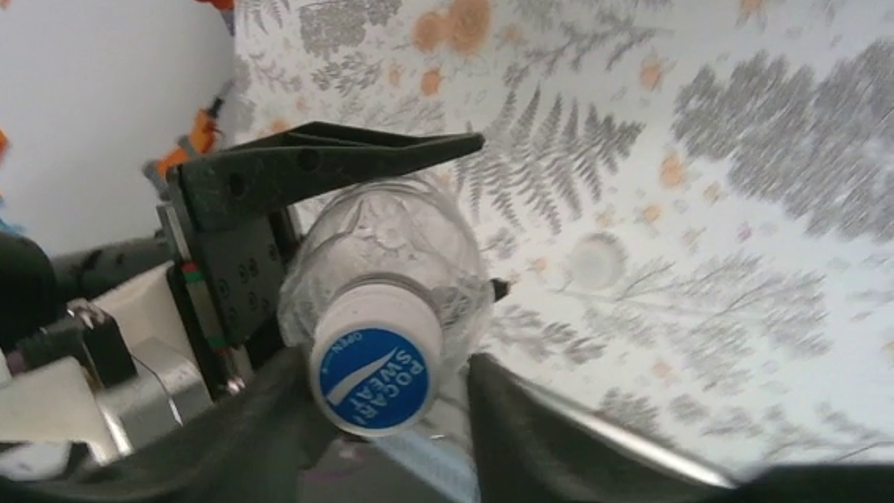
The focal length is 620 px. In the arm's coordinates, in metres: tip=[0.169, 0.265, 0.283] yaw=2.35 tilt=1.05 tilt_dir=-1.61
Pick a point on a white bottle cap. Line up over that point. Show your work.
White bottle cap: at (377, 353)
Where the gripper would land: (790, 258)
Error right in the picture ~ 0.011 m, ignoring height (the point only appears left of the landing spot because of the viewpoint)
Error up in the picture ~ 0.007 m, ignoring height (the point only appears below the landing spot because of the viewpoint)
Picture right, in the arm's axes = (cos(yaw), sin(yaw)) = (cos(2.35), sin(2.35)) = (-0.703, 0.711)
Picture up, in the arm's axes = (-sin(yaw), cos(yaw)) = (-0.711, -0.703)
Move = error right * picture right + error up * picture up = 0.011 * (-0.703, 0.711) + 0.007 * (-0.711, -0.703) = (-0.013, 0.003) m
Target = tip + move = (0.169, 0.265) + (-0.013, 0.003) = (0.156, 0.268) m
Distance to move = sqrt((-0.013)**2 + 0.003**2) = 0.013 m
Lined up before the move (within 0.02 m)? 0.013 < 0.02, so yes
